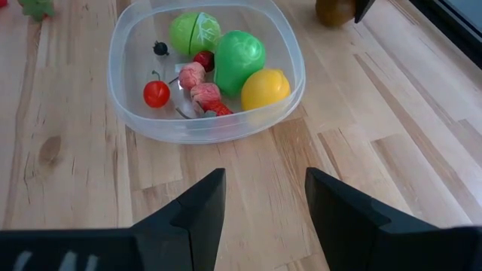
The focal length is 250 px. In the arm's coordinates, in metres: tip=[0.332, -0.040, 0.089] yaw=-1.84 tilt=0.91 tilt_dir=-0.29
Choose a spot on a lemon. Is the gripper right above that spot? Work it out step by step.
Lemon: pixel (265, 89)
Where the gripper would land: (256, 226)
Gap right in the image ≈ 0.008 m
Gap up in the image ≈ 0.106 m
Image right, in the arm's axes = (cos(yaw), sin(yaw)) = (cos(-1.84), sin(-1.84)) = (-0.266, -0.964)
Image up, in the arm's axes = (-sin(yaw), cos(yaw)) = (0.964, -0.266)
Move = gap right · image right + gap up · image up = 0.008 · (-0.266, -0.964) + 0.106 · (0.964, -0.266) = (0.100, -0.036) m
Target = tip + move = (0.332, -0.040) + (0.100, -0.036) = (0.432, -0.076) m
Distance to move = √(0.100² + (-0.036)²) = 0.106 m
Lined up (within 0.02 m)? 0.106 ≥ 0.02, so no
